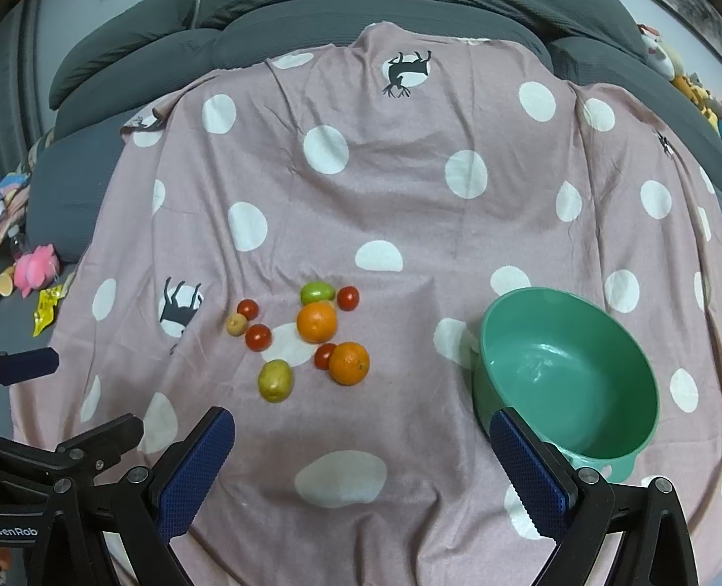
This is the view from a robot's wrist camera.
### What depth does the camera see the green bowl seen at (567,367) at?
30.1 cm

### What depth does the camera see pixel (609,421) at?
22.1 cm

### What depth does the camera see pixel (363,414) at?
27.1 cm

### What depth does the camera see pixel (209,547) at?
15.4 cm

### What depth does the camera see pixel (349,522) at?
18.7 cm

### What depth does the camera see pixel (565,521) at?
4.9 cm

